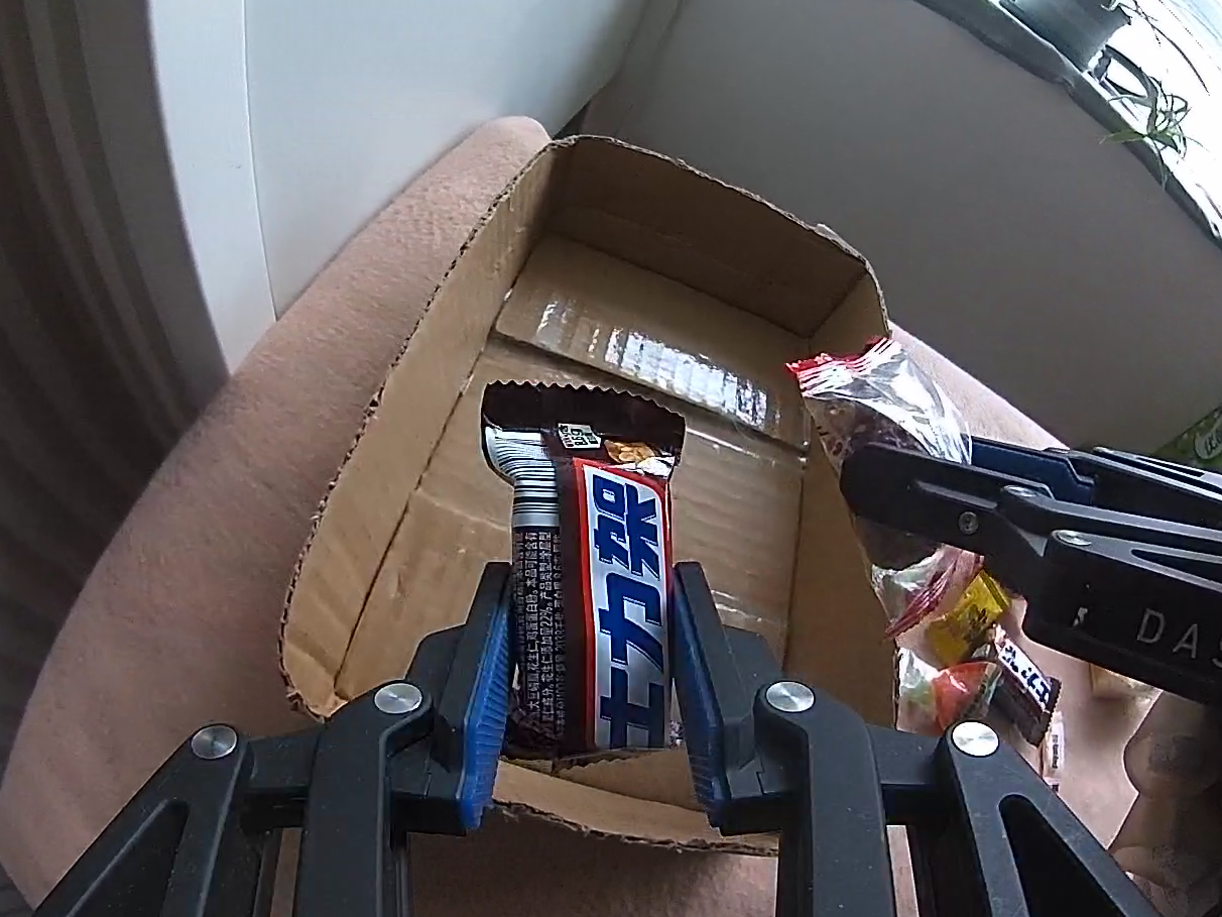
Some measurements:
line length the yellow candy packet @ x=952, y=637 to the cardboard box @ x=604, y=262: 25.4 cm
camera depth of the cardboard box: 30.8 cm
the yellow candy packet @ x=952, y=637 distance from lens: 24.8 cm
